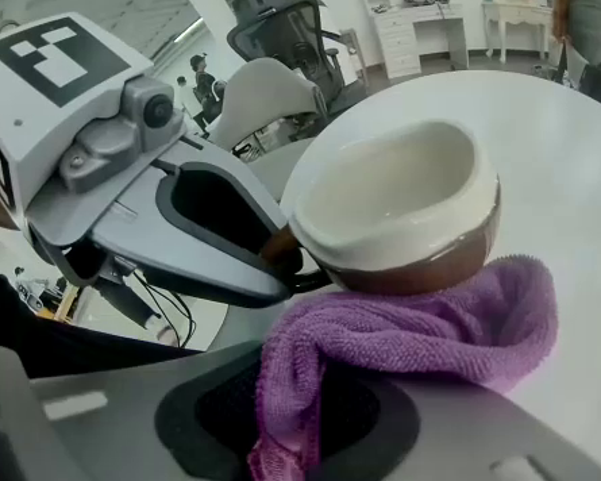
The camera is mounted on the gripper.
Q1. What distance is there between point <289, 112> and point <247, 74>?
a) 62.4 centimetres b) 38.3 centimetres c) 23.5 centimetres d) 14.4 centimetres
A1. c

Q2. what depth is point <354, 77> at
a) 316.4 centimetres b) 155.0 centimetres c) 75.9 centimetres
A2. b

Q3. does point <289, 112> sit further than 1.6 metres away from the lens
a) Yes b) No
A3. b

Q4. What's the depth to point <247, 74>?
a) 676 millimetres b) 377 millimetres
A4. a

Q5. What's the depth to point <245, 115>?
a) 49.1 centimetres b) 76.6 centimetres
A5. b

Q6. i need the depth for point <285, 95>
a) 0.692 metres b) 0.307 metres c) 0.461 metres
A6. a

